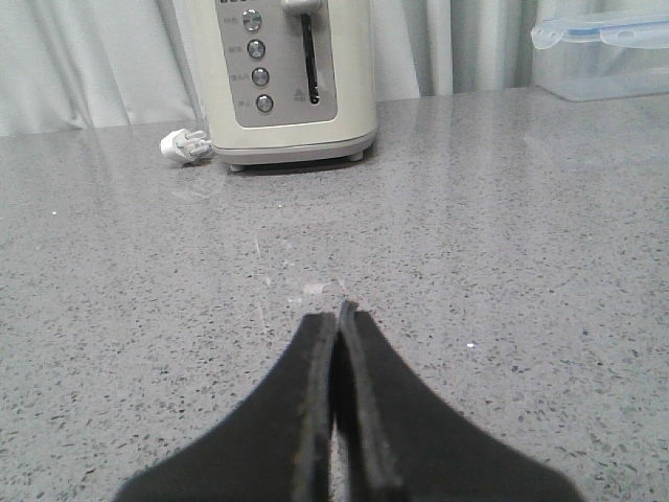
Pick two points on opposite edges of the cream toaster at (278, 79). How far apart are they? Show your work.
Real size ~ 14.0 cm
Edges: (201, 84), (372, 73)
Size in the image = sqrt((372 - 201)**2 + (84 - 73)**2) = 171 px
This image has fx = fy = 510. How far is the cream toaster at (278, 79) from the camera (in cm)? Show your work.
Depth = focal length * real size / size in the image = 510 * 14.0 / 171 = 41.8 cm
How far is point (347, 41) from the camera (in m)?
0.397
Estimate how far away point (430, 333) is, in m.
0.234
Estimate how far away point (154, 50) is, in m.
0.638
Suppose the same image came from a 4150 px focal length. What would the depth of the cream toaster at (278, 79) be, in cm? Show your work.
Depth = focal length * real size / size in the image = 4150 * 14.0 / 171 = 339.8 cm
